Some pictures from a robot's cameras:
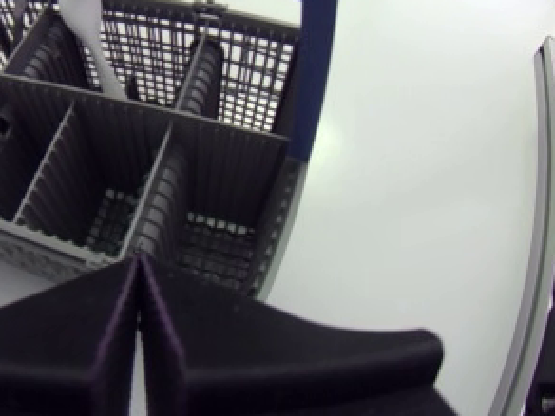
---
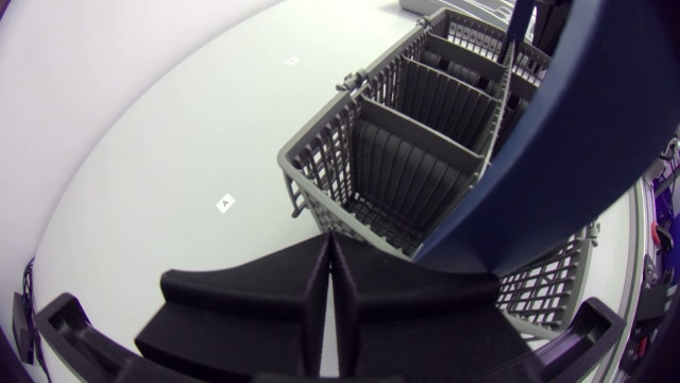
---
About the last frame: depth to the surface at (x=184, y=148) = 0.268 meters
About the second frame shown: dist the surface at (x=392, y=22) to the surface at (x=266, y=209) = 0.402 meters
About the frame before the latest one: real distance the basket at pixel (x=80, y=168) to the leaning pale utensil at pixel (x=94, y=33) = 0.080 meters
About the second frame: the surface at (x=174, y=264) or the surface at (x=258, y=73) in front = the surface at (x=174, y=264)
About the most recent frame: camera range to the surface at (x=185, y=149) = 0.267 meters
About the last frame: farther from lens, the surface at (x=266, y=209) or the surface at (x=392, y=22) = the surface at (x=392, y=22)
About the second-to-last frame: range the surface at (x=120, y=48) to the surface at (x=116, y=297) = 0.216 meters
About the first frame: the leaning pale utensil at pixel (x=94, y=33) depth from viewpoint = 0.216 meters
